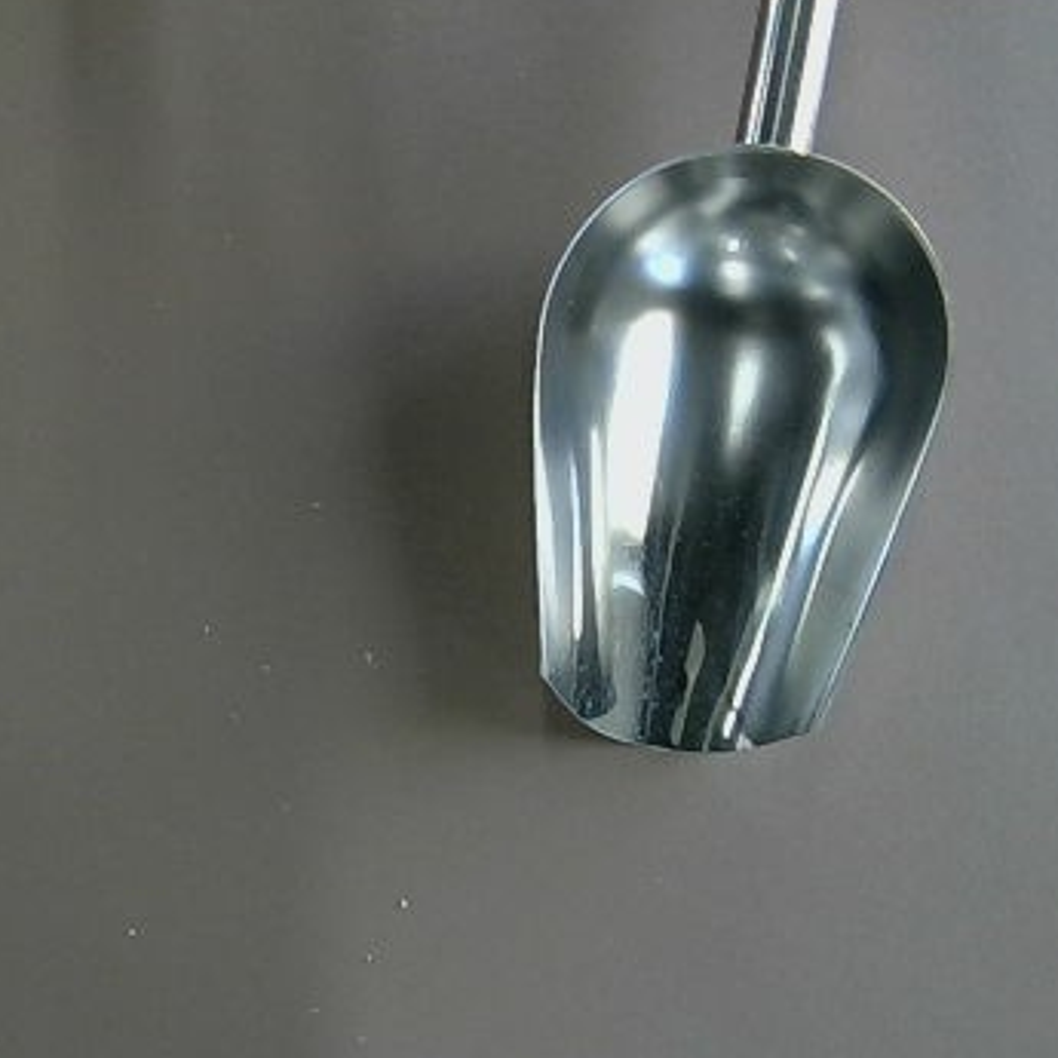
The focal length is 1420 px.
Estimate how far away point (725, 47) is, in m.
0.38
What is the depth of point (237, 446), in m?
0.38
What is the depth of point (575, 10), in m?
0.38
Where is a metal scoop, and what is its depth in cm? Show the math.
Location: (740, 323)
Edges: (553, 280), (939, 280)
Span in pixels = 939 - 553 = 386 px
True span: about 8.8 cm
Depth = focal length * true span / span in pixels = 1420 * 8.8 / 386 = 32.4 cm
